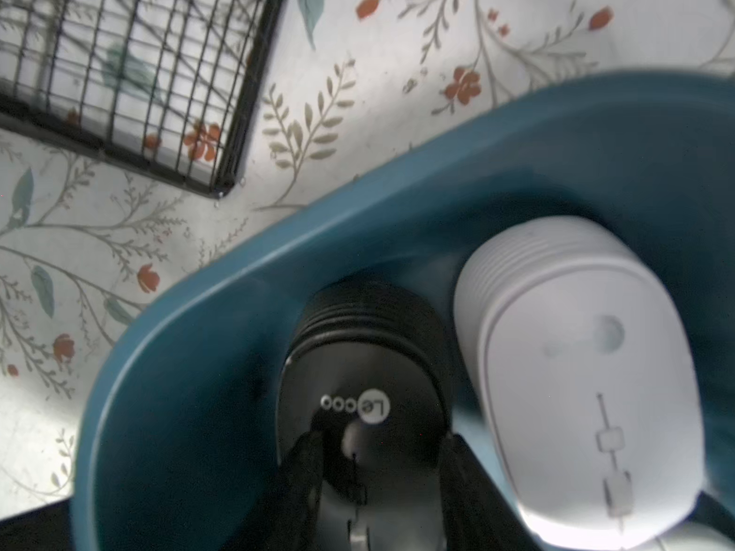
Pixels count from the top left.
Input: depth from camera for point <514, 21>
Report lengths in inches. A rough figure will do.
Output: ~4 in.
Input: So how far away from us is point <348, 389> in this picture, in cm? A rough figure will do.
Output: ~9 cm.
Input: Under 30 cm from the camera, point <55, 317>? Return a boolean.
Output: True
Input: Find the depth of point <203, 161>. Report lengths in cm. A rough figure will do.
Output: ~14 cm.
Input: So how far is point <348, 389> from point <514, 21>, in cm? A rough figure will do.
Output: ~13 cm.
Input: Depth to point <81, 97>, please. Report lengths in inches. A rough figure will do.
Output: ~6 in.
